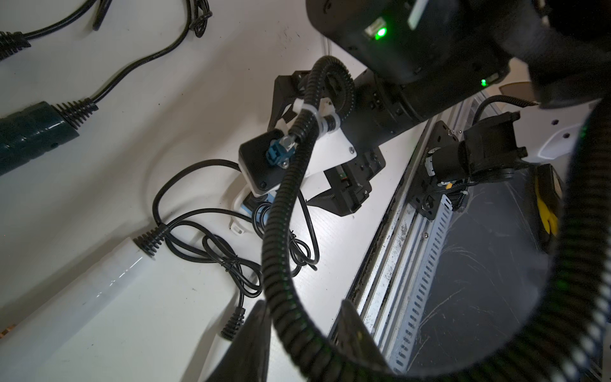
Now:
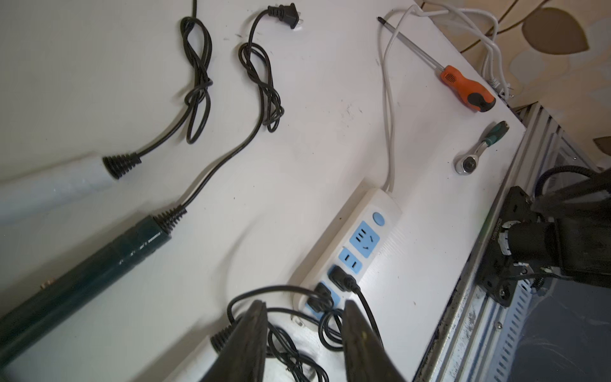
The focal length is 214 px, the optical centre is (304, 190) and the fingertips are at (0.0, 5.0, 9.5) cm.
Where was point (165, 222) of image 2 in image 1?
[69, 114]
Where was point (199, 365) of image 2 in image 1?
[118, 261]
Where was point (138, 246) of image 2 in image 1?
[31, 131]
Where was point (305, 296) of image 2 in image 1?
[241, 195]
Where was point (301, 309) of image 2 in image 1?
[237, 210]
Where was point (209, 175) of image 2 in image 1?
[124, 72]
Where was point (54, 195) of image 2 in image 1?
out of view
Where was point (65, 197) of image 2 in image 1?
out of view
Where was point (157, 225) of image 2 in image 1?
[57, 114]
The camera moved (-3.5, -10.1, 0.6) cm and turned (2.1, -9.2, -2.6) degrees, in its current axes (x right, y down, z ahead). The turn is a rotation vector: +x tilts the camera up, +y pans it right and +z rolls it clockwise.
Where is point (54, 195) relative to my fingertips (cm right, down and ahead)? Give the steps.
In image 1: out of view, so can't triangulate
Depth ≈ 20.1 cm
Right of the camera = (x - centre x) * depth / focal length = (54 - 304) * 20.1 / 214 = -23.5 cm
Down from the camera = (y - centre y) * depth / focal length = (195 - 190) * 20.1 / 214 = 0.5 cm
From the fingertips = (right, down, depth) - fingertips = (-23.5, 0.5, 20.1) - (0.0, 5.0, 9.5) = (-23.5, -4.5, 10.6) cm
Between the fingers? no
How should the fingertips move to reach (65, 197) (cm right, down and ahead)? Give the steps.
In image 1: out of view, so can't triangulate
Depth ≈ 20.6 cm
Right of the camera ≈ -23.2 cm
Down from the camera ≈ 0.6 cm
From the fingertips = (right, down, depth) - fingertips = (-23.2, 0.6, 20.6) - (0.0, 5.0, 9.5) = (-23.2, -4.4, 11.1) cm
Between the fingers? no
